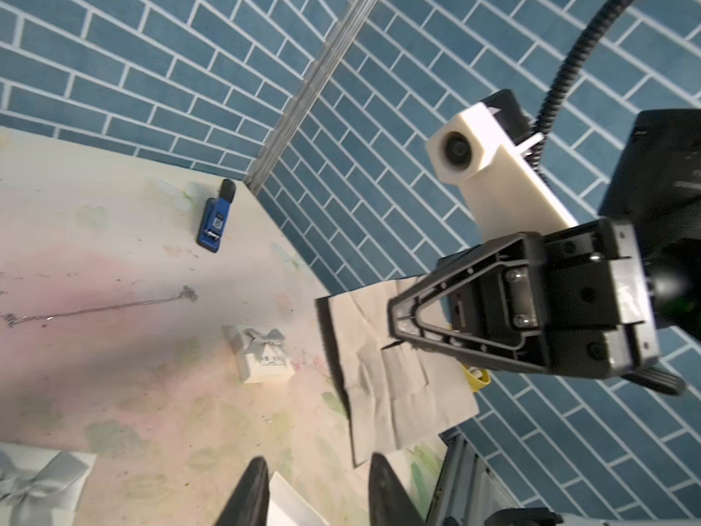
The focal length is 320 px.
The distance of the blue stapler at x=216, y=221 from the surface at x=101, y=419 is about 0.319 m.
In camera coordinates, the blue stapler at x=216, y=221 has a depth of 0.509 m.
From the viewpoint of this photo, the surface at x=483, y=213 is 0.194 m away.
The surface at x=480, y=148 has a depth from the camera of 0.173 m.
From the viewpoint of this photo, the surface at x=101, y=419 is 0.251 m away.
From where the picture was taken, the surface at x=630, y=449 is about 0.556 m away.
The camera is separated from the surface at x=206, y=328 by 0.395 m.
